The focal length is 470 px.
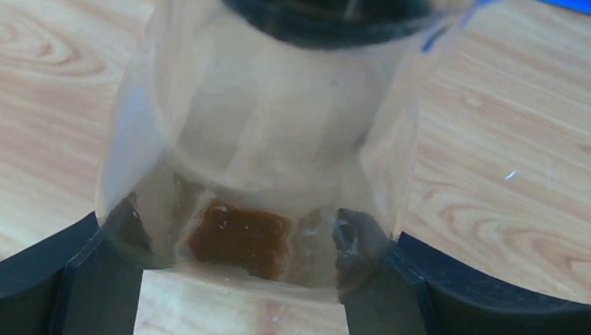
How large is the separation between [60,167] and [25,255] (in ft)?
0.605

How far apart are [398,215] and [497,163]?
0.227 feet

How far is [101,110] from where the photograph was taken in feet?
0.856

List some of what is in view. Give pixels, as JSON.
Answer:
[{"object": "tall clear cruet", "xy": [275, 141]}]

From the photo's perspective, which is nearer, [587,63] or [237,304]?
[237,304]

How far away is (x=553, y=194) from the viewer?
11.38 inches

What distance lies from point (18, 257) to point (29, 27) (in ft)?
0.757

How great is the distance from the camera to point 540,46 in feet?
0.994

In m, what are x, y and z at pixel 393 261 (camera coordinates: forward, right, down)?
(0.096, 0.019, 0.019)

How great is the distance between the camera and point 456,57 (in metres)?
0.295

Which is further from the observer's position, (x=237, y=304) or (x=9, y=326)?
(x=237, y=304)

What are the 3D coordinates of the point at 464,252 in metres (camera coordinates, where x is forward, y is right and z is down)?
(0.277, 0.095, 0.048)

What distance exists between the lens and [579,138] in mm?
297

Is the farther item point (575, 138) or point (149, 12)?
point (575, 138)

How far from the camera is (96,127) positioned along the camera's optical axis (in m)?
0.259

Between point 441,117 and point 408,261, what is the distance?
20.9 centimetres

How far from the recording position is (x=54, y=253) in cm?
8.8

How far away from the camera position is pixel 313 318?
260 mm
